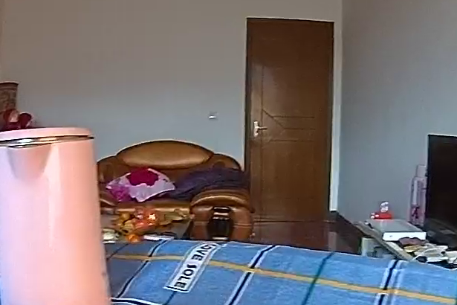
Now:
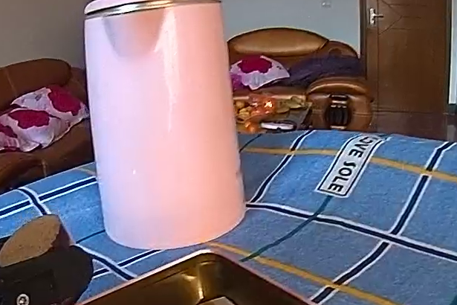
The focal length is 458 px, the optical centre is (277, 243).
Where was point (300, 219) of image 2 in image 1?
out of view
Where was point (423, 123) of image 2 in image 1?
[306, 231]
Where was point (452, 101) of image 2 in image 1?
[333, 208]
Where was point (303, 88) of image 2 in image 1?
[187, 201]
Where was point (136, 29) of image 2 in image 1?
[30, 158]
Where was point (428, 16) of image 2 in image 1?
[310, 127]
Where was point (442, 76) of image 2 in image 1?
[323, 184]
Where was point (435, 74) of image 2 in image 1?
[316, 183]
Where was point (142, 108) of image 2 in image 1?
[32, 220]
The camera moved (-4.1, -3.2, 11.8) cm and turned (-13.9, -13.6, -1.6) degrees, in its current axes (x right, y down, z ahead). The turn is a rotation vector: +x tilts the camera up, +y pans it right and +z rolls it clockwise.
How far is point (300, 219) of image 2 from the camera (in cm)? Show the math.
Same point in image 1: out of view, so can't triangulate
Depth by eye ≈ 41.3 cm
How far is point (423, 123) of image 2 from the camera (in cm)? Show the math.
Same point in image 1: (306, 231)
Lens distortion: too large to triangulate
Depth by eye ≈ 382.0 cm
